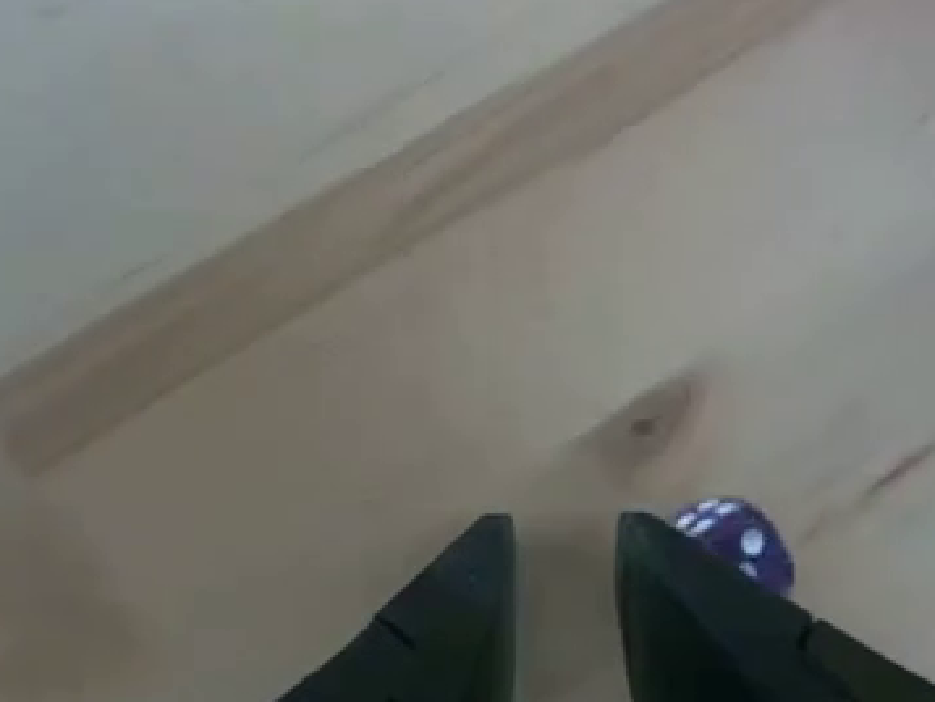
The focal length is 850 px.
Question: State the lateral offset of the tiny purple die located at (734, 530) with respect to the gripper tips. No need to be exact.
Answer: right by 0.02 m

